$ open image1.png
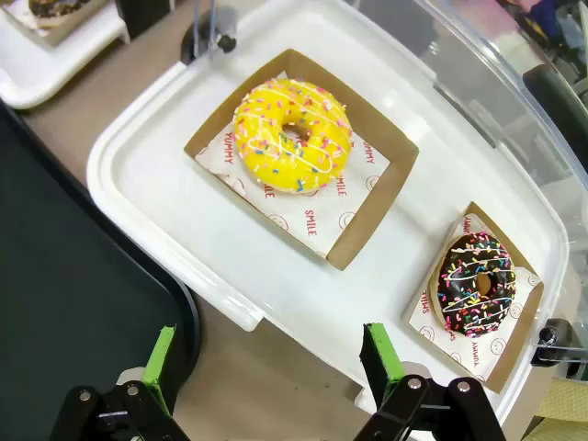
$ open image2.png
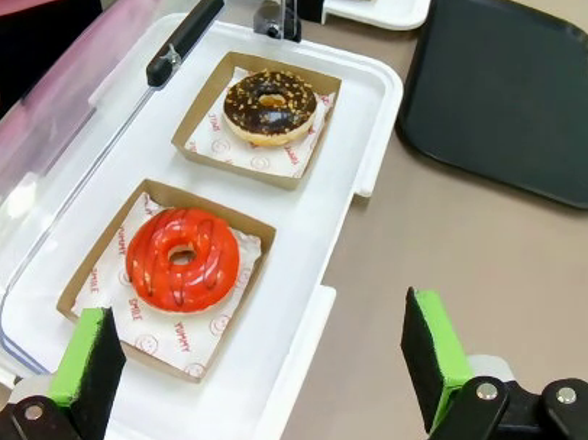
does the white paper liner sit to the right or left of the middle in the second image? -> Left
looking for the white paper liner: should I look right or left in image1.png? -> Right
